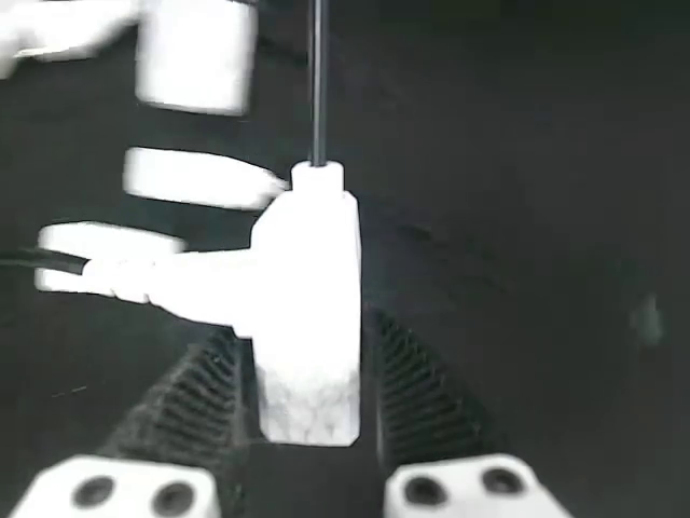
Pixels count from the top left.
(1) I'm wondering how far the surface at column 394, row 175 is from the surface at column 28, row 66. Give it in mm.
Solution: 180
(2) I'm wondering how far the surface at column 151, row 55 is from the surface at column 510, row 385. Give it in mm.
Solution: 260
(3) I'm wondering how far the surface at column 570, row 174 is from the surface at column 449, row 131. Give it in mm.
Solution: 75
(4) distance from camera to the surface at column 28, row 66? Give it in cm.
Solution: 22.4
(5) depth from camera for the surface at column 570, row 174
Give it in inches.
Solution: 10.7
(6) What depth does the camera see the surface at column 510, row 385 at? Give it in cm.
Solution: 28.8
